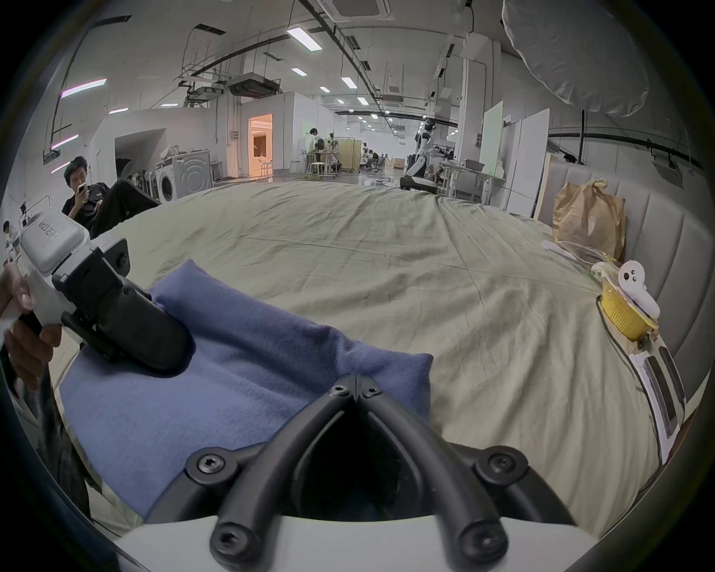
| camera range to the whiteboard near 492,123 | 259.8 cm |
